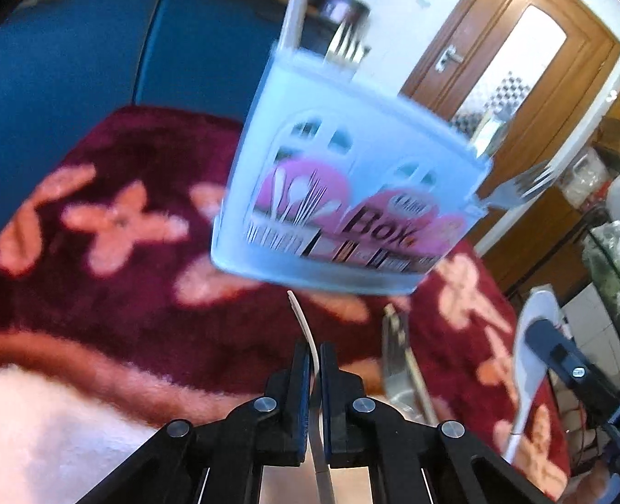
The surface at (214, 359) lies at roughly 135 mm from the camera.
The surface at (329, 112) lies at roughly 123 mm from the camera.
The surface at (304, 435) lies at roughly 65 mm from the camera.
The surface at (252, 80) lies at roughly 746 mm from the camera.
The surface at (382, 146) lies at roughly 137 mm from the camera.
